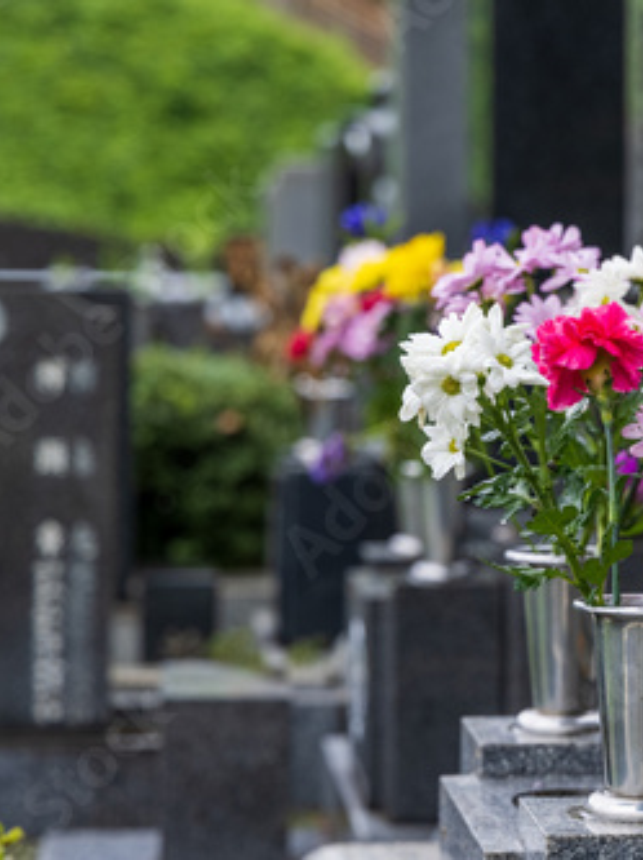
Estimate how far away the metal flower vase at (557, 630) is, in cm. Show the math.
Edge pixels: (546, 548), (559, 737)
Physical span ≈ 36.0 cm
Span in pixels = sqrt((559 - 546)^2 + (737 - 548)^2) = 189 px
Focal length ≈ 1810 px
Distance from the camera = focal length * physical span / span in pixels = 1810 * 36.0 / 189 = 344.8 cm
